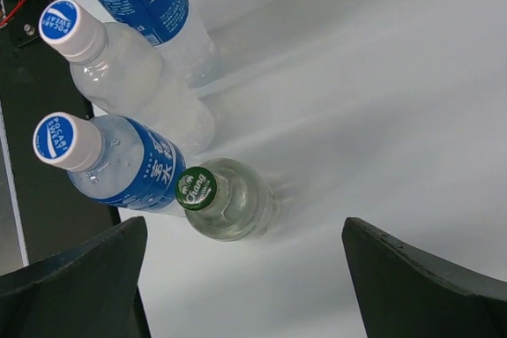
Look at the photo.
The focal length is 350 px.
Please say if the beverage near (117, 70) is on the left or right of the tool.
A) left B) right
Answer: A
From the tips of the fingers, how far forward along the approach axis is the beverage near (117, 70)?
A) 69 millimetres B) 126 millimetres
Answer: B
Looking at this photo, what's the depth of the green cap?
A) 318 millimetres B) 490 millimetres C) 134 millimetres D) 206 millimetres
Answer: D
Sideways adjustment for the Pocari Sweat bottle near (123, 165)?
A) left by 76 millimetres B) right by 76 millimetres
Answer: A
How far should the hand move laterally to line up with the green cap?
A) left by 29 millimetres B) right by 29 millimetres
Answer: A
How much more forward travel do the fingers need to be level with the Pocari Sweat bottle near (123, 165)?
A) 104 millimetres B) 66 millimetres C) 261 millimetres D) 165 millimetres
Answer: B
